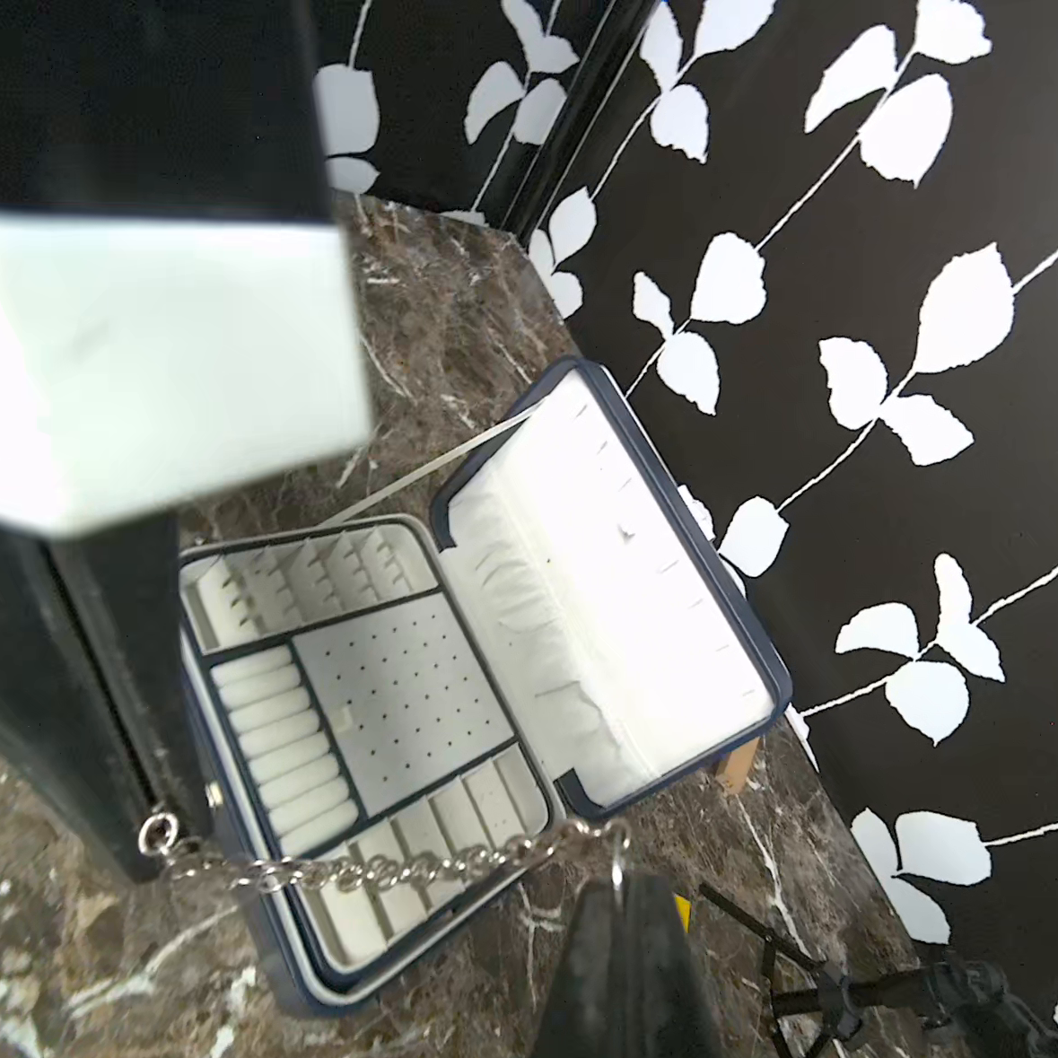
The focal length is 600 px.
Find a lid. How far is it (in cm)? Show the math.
Pixel: (640, 675)
Opposite edges: (499, 438), (692, 768)
Span in pixels = sqrt((692 - 499)^2 + (768 - 438)^2) = 382 px
True span ≈ 23.8 cm
Depth = focal length * true span / span in pixels = 600 * 23.8 / 382 = 37.4 cm
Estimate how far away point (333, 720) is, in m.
0.329
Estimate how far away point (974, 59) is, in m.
0.490
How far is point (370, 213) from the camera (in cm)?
68.4
